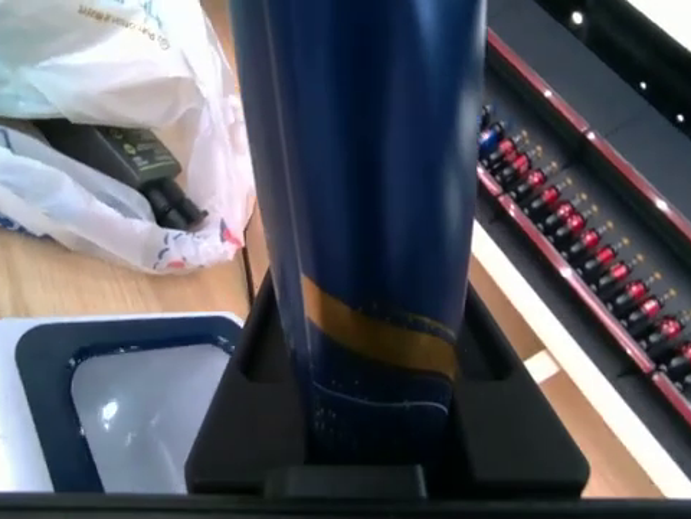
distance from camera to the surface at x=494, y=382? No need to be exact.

8 cm

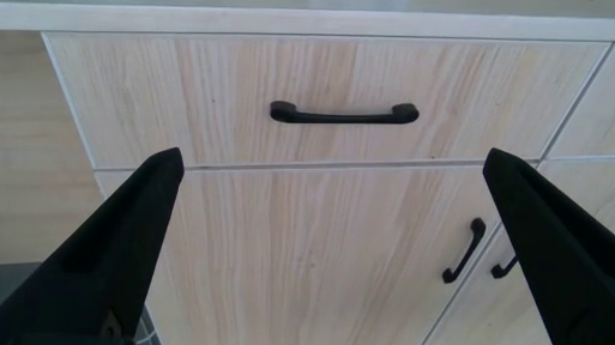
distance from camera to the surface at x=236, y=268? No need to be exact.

51 cm

